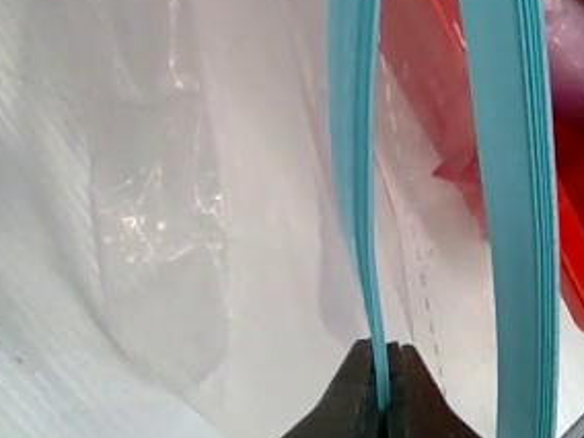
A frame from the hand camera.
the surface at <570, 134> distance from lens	0.321 metres
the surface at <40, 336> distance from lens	0.266 metres
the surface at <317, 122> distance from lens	0.296 metres
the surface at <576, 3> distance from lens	0.263 metres
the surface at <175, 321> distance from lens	0.286 metres
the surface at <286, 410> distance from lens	0.316 metres
